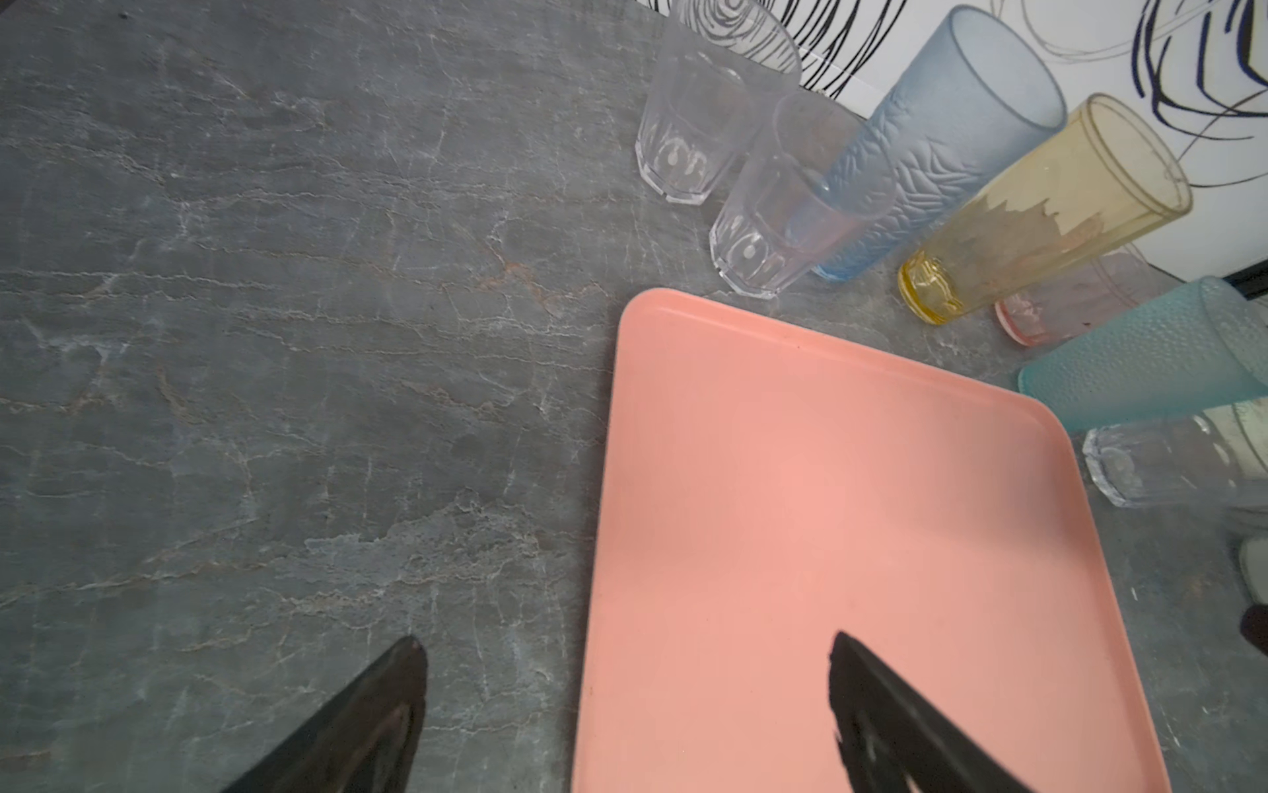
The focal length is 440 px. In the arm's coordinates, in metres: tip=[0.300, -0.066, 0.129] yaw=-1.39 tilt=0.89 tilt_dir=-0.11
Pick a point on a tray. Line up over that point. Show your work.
Tray: at (834, 488)
Spot straight below the gripper: (536, 622)
Gap right in the image ≈ 0.182 m
Gap up in the image ≈ 0.067 m
Image right, in the arm's axes = (cos(yaw), sin(yaw)) = (cos(-1.39), sin(-1.39)) = (0.180, -0.984)
Image up, in the arm's axes = (-sin(yaw), cos(yaw)) = (0.984, 0.180)
Move = gap right × image right + gap up × image up = 0.182 × (0.180, -0.984) + 0.067 × (0.984, 0.180) = (0.099, -0.167) m
Goal = tip + move = (0.300, -0.066) + (0.099, -0.167) = (0.399, -0.233) m
Length of the move = √(0.099² + (-0.167)²) = 0.194 m
Lined up to begin with (within 0.02 m)? 0.194 ≥ 0.02, so no
